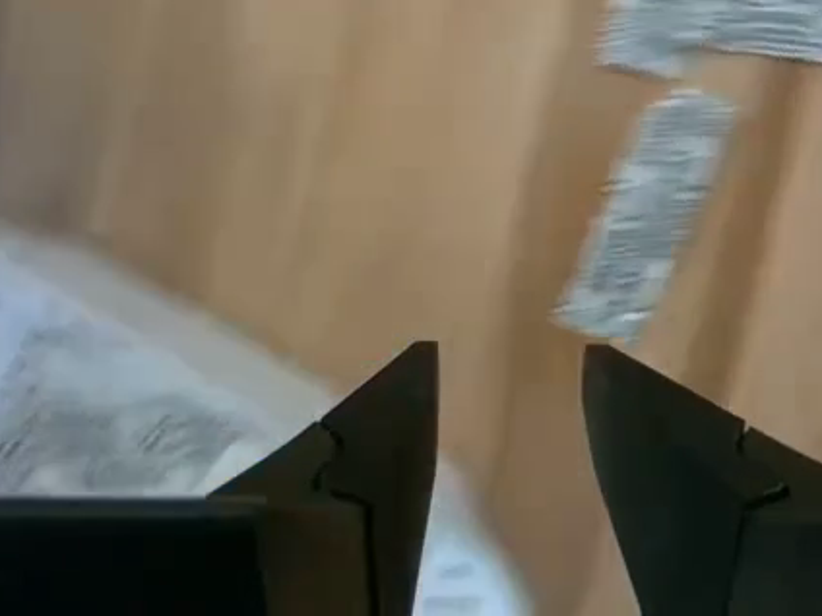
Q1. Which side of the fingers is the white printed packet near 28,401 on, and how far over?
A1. 155 millimeters left.

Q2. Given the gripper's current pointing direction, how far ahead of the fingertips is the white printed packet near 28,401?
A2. 84 millimeters.

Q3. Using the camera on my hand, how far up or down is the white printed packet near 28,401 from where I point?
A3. 57 millimeters down.

